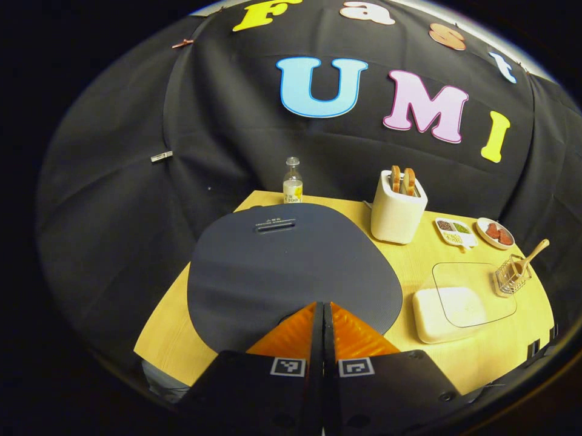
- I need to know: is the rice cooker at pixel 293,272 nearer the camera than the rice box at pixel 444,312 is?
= Yep
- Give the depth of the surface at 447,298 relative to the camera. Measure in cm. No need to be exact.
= 28
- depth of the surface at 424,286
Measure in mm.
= 349
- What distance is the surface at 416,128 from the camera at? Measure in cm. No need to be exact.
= 54
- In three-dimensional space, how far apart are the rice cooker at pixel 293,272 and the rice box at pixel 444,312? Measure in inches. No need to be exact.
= 13
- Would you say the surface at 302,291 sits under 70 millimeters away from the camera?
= Nope
